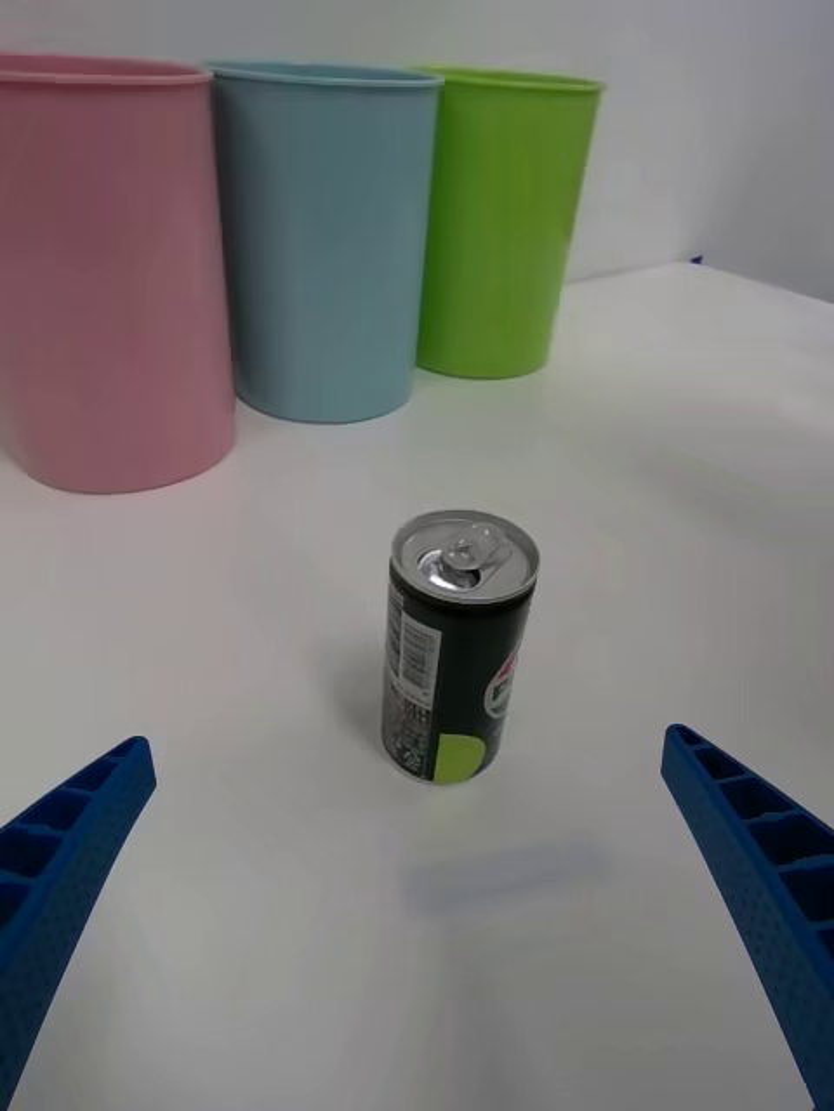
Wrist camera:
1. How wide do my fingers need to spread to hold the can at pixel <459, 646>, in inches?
1.9
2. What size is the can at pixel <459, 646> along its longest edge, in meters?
0.115
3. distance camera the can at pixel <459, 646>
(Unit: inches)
9.2
